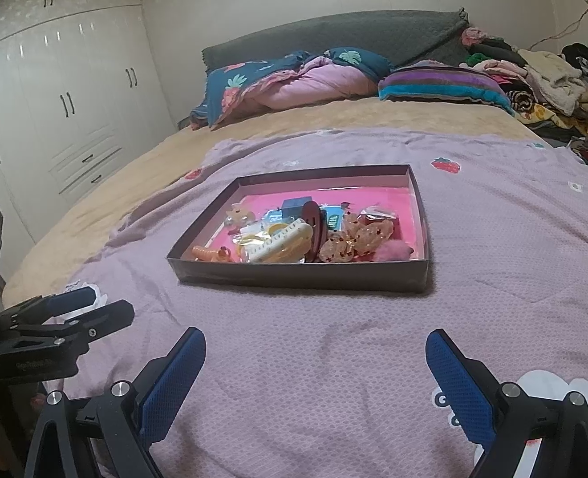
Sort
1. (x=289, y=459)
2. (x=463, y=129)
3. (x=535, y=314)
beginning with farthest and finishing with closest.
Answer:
(x=463, y=129) > (x=535, y=314) > (x=289, y=459)

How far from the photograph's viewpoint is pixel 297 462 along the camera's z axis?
0.14 metres

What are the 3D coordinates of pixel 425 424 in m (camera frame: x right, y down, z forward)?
(0.089, 0.129, 0.141)

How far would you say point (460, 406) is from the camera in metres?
0.07

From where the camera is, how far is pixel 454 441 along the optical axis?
0.12m

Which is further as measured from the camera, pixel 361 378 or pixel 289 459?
pixel 361 378

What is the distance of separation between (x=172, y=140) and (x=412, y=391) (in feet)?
5.59

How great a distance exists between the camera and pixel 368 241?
0.27 meters

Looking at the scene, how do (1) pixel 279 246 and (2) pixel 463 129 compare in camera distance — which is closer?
(1) pixel 279 246

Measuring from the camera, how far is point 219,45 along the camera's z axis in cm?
191.4

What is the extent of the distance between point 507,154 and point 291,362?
59.9 centimetres

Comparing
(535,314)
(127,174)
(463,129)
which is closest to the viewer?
(535,314)

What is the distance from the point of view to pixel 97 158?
1851mm

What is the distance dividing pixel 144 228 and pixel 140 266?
0.14 m

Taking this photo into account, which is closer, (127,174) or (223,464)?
(223,464)

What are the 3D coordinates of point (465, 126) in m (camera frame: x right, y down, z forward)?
(0.503, -0.348, 0.650)

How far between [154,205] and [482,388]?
617mm

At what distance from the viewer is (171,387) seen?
0.252 feet

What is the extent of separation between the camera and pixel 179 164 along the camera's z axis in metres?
0.91

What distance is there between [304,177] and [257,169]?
16.9 cm

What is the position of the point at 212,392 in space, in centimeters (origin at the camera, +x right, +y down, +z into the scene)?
(-7.3, 13.0, 20.1)

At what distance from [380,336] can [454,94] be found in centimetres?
117.1

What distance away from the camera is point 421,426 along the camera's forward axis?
5.54 inches
